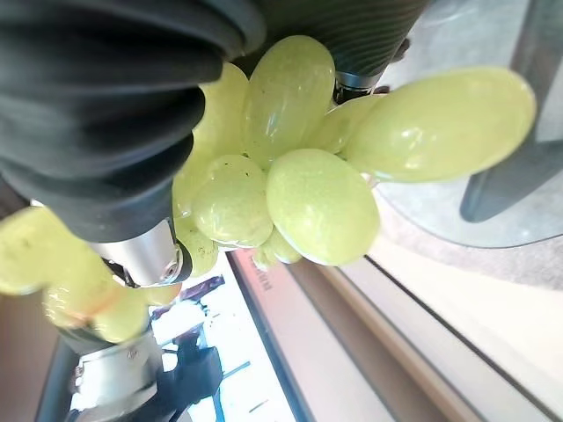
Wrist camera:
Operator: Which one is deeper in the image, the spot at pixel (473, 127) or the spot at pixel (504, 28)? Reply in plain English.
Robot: I'd go with the spot at pixel (504, 28).
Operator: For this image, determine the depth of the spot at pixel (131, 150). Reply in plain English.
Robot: 4.8 cm.
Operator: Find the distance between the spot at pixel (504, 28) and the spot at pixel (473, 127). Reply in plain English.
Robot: Close to 51.0 cm.
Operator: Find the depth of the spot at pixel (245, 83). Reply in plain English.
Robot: The spot at pixel (245, 83) sits about 9.4 cm away.
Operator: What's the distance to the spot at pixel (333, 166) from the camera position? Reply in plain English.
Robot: Roughly 8.8 cm.
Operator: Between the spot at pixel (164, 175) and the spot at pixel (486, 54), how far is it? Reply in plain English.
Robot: 58.4 cm or so.
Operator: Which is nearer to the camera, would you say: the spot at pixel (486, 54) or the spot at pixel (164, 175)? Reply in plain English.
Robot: It looks like the spot at pixel (164, 175) is nearer.
